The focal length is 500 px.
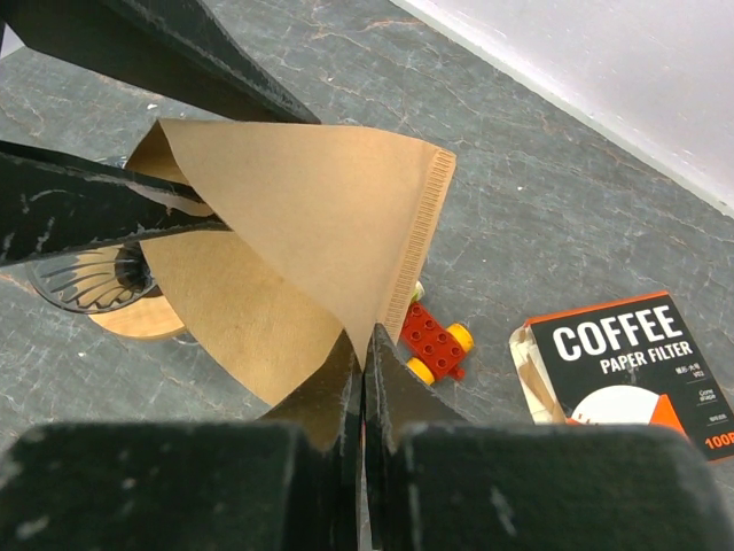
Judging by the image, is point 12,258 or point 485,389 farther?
point 485,389

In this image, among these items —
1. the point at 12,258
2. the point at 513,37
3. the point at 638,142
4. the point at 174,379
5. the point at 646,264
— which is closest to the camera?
the point at 12,258

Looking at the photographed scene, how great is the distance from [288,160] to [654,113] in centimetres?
53.7

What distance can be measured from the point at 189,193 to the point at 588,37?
543mm

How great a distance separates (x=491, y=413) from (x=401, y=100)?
14.06 inches

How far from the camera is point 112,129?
54.8cm

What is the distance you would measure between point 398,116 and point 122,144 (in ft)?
1.00

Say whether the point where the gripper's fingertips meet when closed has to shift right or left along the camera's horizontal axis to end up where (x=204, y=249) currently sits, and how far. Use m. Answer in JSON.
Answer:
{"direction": "left", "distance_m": 0.049}

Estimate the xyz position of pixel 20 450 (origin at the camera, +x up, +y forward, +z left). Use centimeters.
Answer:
(-1.2, 3.3, 2.3)

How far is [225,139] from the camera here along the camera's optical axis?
4.43 inches

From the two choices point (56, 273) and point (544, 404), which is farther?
point (544, 404)

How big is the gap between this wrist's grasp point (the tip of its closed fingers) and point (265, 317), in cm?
3.4

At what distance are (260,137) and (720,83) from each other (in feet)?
1.69

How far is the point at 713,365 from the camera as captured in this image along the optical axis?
0.45m

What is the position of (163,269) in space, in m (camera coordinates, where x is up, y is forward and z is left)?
(0.002, 0.157, 0.064)

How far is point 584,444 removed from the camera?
3.3 cm

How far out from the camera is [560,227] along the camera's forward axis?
50.3 cm

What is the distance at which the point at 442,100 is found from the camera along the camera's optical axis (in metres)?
0.57

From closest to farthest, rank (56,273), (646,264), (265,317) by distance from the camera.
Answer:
(265,317)
(56,273)
(646,264)

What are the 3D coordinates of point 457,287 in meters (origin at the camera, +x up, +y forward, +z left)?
(-0.011, 0.474, -0.086)

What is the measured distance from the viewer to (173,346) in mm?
447

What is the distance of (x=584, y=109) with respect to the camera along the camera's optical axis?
0.57m

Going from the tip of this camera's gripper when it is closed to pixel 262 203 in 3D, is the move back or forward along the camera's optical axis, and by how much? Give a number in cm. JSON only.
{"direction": "back", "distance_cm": 3.2}

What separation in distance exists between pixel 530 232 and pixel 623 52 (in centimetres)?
20.9

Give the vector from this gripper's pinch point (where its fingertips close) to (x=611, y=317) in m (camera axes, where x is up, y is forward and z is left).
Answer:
(-0.017, 0.254, -0.201)

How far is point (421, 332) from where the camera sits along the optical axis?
42.4 cm
